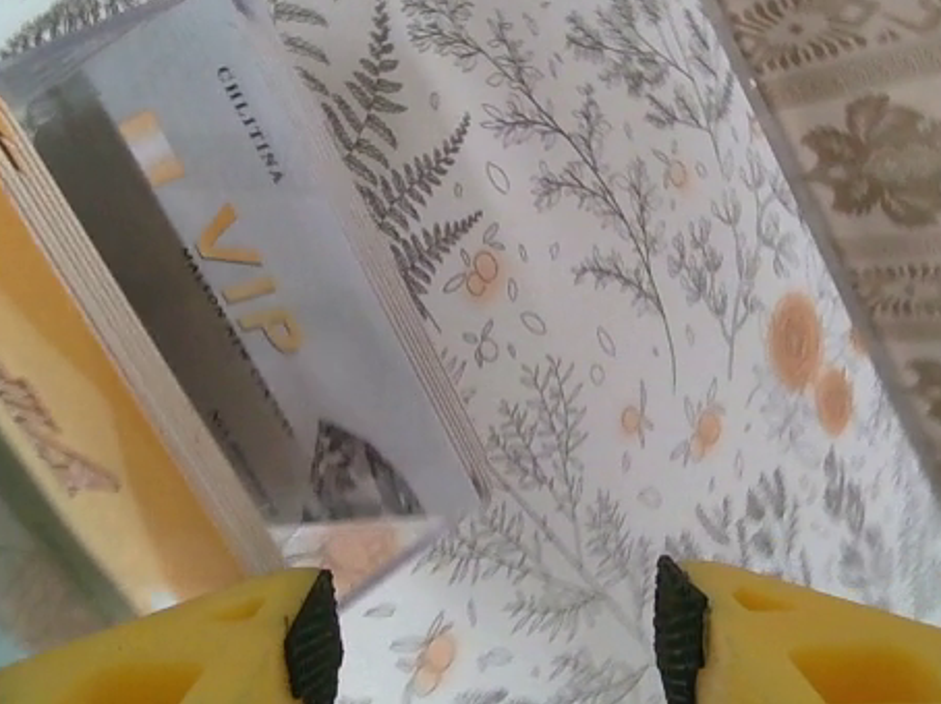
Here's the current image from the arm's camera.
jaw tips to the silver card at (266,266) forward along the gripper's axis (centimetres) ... 4
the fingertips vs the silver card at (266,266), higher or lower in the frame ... lower
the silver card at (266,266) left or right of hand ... left
